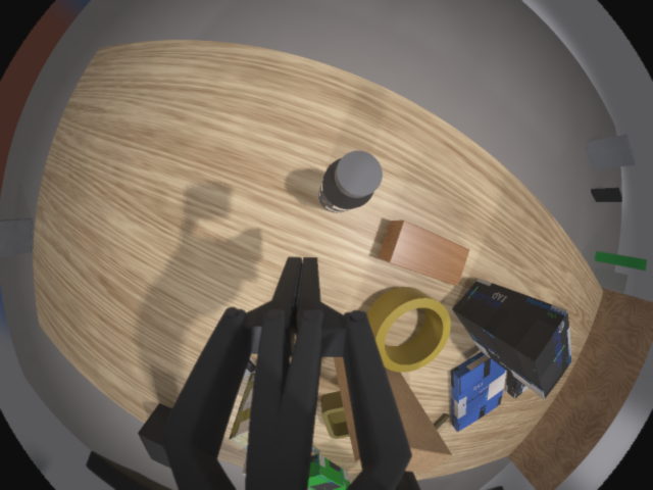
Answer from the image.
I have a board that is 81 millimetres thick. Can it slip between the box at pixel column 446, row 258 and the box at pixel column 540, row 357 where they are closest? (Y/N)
N.
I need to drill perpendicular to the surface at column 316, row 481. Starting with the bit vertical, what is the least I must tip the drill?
Approx. 1°.
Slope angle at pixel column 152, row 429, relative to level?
Approx. 90°.
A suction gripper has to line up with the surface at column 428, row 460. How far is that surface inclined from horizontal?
Approx. 0°.
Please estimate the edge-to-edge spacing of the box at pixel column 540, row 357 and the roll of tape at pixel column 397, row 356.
Approx. 34 millimetres.
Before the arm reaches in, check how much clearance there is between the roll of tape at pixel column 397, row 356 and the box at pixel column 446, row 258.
Approx. 22 millimetres.
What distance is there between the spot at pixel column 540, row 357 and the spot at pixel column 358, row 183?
Approx. 232 millimetres.
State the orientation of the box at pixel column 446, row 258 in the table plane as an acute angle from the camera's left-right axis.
Approx. 19°.
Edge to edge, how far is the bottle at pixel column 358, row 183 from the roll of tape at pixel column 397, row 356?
Approx. 112 millimetres.
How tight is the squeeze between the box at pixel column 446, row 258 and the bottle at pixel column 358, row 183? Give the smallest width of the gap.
Approx. 50 millimetres.
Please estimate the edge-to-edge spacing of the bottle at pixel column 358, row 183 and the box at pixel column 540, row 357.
Approx. 205 millimetres.
